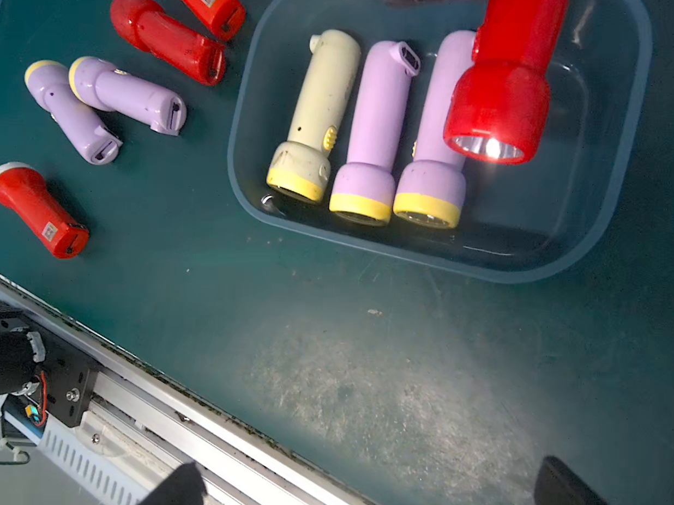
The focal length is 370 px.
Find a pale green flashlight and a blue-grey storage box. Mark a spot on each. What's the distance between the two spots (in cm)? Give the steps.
Pale green flashlight: at (315, 119), depth ≈ 27.8 cm
Blue-grey storage box: at (629, 140), depth ≈ 18.3 cm
Gap across the image ≈ 17.5 cm
Depth gap = 27.8 - 18.3 = 9.5 cm
Distance = √(gap across the image² + depth gap²) = √(17.5² + 9.5²) = 19.9 cm
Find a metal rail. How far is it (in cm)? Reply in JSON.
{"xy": [240, 440], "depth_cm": 32.3}
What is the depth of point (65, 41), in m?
0.441
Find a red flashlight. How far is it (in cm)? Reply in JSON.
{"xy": [509, 78], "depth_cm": 17.0}
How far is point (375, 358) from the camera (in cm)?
28.8
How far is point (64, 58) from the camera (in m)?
0.439
